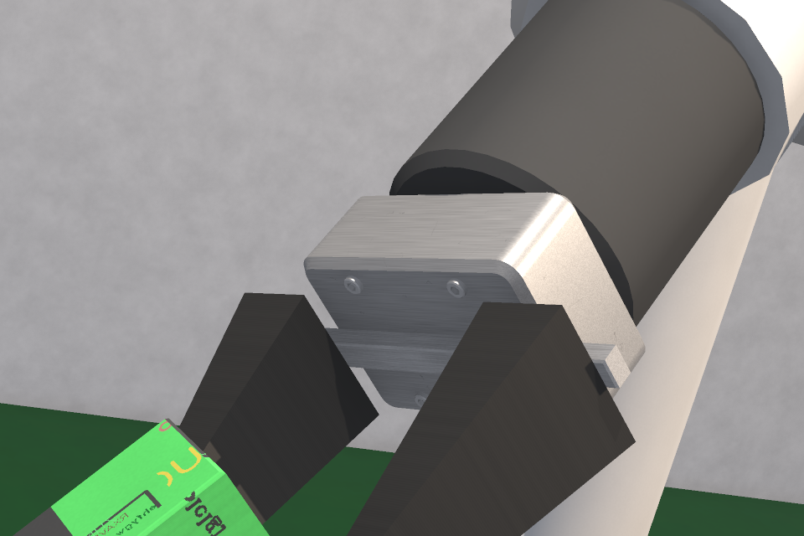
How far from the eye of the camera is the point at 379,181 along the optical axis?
3.560 m

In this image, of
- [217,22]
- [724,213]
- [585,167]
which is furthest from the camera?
[217,22]

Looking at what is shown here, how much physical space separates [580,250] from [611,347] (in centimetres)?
3.1

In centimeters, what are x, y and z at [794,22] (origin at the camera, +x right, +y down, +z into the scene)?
(10.2, -6.4, 45.6)

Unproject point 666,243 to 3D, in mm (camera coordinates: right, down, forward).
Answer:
(64, -6, 427)

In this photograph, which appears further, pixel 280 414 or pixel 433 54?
pixel 433 54

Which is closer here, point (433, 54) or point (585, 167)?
point (585, 167)

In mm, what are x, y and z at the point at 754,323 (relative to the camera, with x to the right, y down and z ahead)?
(785, 124, 3919)

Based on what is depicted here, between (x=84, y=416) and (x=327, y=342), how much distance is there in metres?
3.191

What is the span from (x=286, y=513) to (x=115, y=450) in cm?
36.5

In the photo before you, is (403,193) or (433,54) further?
(433,54)

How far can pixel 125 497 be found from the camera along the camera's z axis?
0.346 meters

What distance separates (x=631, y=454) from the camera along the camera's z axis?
0.729 metres

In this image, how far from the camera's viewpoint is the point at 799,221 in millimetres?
3858

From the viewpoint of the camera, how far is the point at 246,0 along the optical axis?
3.358 metres

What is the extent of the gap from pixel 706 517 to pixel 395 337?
3.575 m

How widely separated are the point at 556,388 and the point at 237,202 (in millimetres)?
3145

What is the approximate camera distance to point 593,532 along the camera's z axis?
0.733 meters

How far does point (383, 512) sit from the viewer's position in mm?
357

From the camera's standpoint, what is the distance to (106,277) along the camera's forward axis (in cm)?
347.7

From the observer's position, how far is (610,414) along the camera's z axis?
385mm

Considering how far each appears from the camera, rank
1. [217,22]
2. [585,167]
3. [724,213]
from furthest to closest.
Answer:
[217,22], [724,213], [585,167]

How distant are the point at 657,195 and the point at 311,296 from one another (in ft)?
10.490
